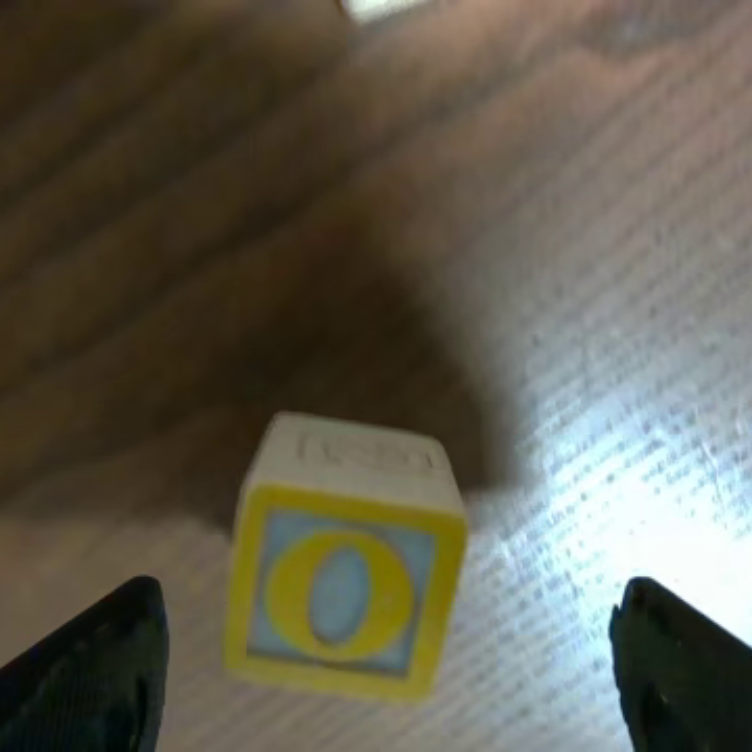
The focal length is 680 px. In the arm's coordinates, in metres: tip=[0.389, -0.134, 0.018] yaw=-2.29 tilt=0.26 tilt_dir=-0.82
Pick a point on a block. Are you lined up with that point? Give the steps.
Block: pixel (349, 512)
Where the gripper would land: (377, 617)
Error right in the image ~ -0.004 m
Error up in the image ~ 0.018 m
Image right, in the arm's axes = (cos(yaw), sin(yaw)) = (cos(-2.29), sin(-2.29)) = (-0.659, -0.752)
Image up, in the arm's axes = (-sin(yaw), cos(yaw)) = (0.752, -0.659)
Move = error right * image right + error up * image up = -0.004 * (-0.659, -0.752) + 0.018 * (0.752, -0.659) = (0.016, -0.009) m
New position = tip + move = (0.389, -0.134) + (0.016, -0.009) = (0.405, -0.143) m
Length of the move = sqrt(0.016**2 + (-0.009)**2) = 0.018 m
Lined up (within 0.02 m)? 0.018 < 0.02, so yes
